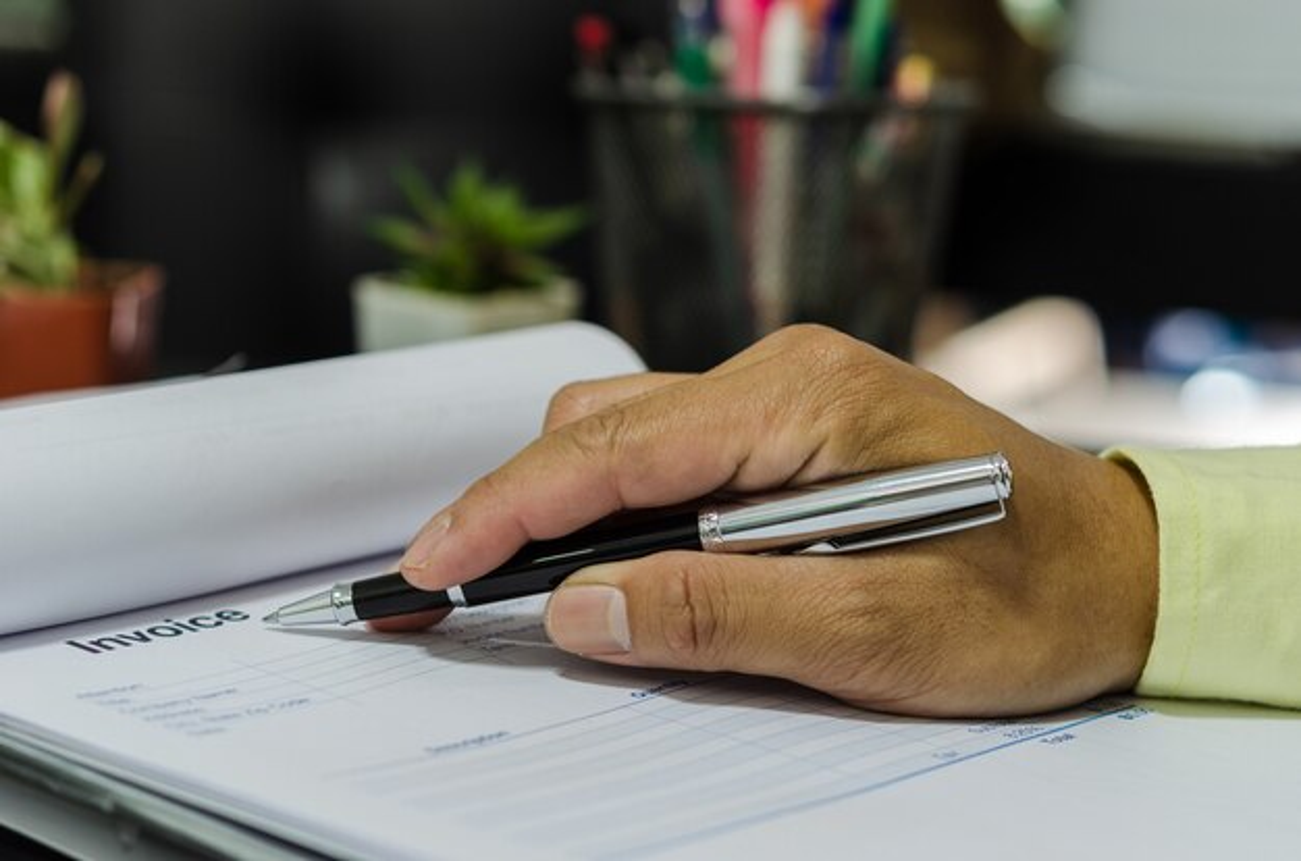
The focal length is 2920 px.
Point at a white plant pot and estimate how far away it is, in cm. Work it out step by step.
Position in the image: (449, 310)
Edge pixels: (354, 317), (578, 304)
Size in pixels = sqrt((578 - 354)^2 + (317 - 304)^2) = 224 px
Actual size: about 5.8 cm
Depth = focal length * actual size / size in pixels = 2920 * 5.8 / 224 = 75.6 cm
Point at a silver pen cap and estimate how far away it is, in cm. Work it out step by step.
Position in the image: (863, 508)
Edge pixels: (701, 537), (1009, 487)
Size in pixels = sqrt((1009 - 701)^2 + (537 - 487)^2) = 312 px
Actual size: about 5.3 cm
Depth = focal length * actual size / size in pixels = 2920 * 5.3 / 312 = 49.6 cm
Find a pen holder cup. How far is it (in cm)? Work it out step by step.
Position in the image: (765, 215)
Edge pixels: (599, 231), (948, 194)
Size in pixels = sqrt((948 - 599)^2 + (231 - 194)^2) = 351 px
Actual size: about 9.3 cm
Depth = focal length * actual size / size in pixels = 2920 * 9.3 / 351 = 77.4 cm
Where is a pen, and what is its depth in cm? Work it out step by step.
Position in the image: (711, 535)
Edge pixels: (269, 616), (1011, 479)
Size in pixels = sqrt((1011 - 269)^2 + (616 - 479)^2) = 755 px
Actual size: about 12.9 cm
Depth = focal length * actual size / size in pixels = 2920 * 12.9 / 755 = 49.9 cm
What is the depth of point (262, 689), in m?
0.491
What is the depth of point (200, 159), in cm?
101.4
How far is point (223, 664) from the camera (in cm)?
50.3
